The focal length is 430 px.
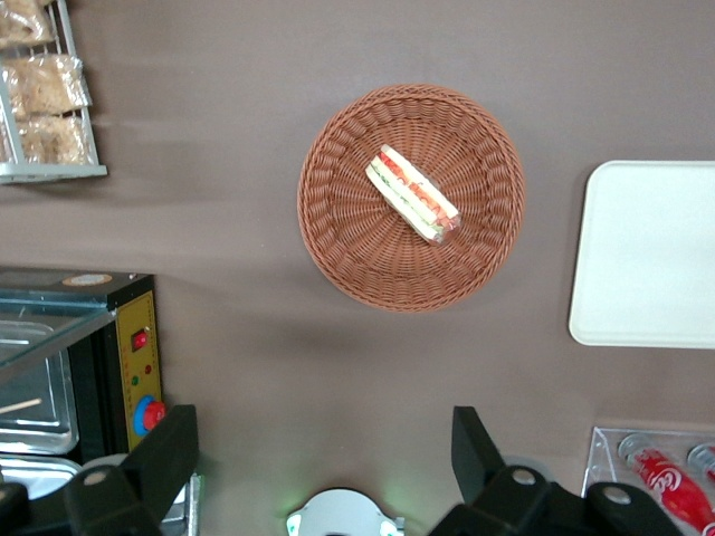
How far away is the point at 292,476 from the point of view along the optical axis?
0.74 meters

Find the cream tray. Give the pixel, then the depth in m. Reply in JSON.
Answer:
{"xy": [649, 252], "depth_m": 0.609}

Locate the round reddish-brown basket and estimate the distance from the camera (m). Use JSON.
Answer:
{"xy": [335, 223], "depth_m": 0.613}

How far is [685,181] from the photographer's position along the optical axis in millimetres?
583

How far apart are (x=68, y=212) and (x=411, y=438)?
0.64 metres

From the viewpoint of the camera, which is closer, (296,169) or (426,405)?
(296,169)

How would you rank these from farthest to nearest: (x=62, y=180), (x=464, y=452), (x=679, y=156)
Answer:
(x=62, y=180), (x=679, y=156), (x=464, y=452)

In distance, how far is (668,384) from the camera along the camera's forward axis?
0.66 metres

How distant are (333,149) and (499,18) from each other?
0.885ft

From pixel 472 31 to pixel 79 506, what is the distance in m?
0.62

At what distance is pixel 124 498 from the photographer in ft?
0.32

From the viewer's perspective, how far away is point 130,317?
59.1cm

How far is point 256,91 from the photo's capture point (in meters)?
0.59

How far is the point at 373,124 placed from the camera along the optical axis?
1.880 ft

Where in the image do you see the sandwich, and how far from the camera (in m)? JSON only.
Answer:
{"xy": [415, 194], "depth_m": 0.513}

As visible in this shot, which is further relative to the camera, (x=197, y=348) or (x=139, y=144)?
(x=197, y=348)

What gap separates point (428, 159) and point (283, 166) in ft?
0.67

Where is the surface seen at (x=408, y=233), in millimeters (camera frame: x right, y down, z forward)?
(67, -56, 612)

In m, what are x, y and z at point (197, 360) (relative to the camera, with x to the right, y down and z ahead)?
(-0.262, 0.139, 0.694)

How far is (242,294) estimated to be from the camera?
2.174ft
